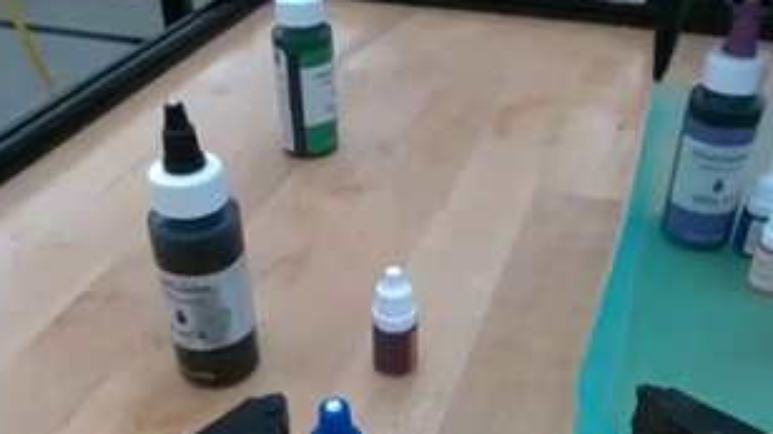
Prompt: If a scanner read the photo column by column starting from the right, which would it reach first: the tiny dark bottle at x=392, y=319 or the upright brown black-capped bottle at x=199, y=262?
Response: the tiny dark bottle

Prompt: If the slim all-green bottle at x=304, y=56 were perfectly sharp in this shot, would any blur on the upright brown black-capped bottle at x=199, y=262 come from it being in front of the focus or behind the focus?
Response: in front of the focus

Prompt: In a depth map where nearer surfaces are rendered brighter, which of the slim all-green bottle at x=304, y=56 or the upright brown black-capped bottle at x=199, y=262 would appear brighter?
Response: the upright brown black-capped bottle

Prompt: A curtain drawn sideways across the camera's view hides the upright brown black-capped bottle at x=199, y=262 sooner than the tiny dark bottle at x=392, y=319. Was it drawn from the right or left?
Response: left

